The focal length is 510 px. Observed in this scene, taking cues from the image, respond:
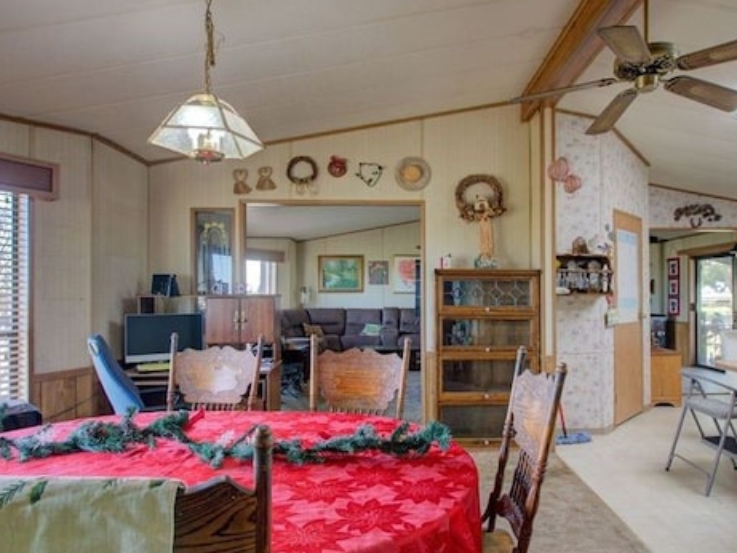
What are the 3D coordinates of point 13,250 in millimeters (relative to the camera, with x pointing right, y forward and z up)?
(-2194, 3416, 159)

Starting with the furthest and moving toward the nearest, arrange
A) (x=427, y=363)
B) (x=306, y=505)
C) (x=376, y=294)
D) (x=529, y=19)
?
(x=376, y=294) → (x=427, y=363) → (x=529, y=19) → (x=306, y=505)

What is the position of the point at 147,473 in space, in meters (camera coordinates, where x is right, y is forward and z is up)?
(-0.61, 1.47, -0.55)

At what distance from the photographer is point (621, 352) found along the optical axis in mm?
4617

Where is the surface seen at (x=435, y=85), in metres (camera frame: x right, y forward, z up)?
(0.51, 3.82, 1.41)

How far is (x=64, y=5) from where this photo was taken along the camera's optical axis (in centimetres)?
232

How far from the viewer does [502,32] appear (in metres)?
3.10

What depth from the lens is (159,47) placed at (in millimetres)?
2750

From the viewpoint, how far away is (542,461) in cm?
131

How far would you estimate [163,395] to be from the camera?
3880 millimetres

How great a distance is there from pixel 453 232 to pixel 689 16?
7.57ft

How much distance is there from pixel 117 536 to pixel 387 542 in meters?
0.54

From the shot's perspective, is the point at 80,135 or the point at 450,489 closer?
the point at 450,489

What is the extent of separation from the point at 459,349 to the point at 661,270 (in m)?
6.62

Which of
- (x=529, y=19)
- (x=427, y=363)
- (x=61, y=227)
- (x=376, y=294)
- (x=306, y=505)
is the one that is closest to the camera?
(x=306, y=505)

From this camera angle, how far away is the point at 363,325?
905cm

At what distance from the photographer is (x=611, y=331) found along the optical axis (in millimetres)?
4484

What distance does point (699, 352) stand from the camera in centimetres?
790

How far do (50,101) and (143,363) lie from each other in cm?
187

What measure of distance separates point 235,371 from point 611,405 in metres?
3.43

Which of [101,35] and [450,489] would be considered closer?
[450,489]

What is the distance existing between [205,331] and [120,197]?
122 centimetres

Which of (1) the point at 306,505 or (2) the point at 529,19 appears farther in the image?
(2) the point at 529,19
